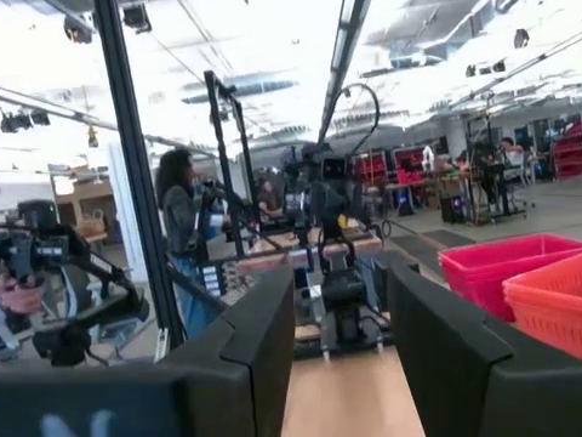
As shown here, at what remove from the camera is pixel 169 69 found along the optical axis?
4.422m

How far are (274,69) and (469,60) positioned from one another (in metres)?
2.728

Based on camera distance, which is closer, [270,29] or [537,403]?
[537,403]

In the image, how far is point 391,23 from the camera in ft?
14.113

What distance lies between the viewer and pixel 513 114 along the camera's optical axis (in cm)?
554.3

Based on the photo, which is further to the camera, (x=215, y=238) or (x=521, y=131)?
(x=521, y=131)

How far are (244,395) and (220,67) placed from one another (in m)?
5.058

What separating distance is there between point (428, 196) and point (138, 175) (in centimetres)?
560.4

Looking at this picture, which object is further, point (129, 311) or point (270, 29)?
point (270, 29)

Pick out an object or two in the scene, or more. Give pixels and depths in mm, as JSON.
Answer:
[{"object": "person", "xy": [177, 214], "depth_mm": 2331}]

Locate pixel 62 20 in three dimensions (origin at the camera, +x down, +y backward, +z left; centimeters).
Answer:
(-158.6, -315.3, 182.4)

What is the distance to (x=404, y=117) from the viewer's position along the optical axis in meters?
5.440

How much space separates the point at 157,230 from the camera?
0.818m

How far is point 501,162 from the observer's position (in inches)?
212.85

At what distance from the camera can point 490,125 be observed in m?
5.410

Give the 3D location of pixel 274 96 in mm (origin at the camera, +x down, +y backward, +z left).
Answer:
(-1644, -5234, 214)

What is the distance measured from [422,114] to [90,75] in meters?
4.168

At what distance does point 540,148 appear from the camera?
216.50 inches
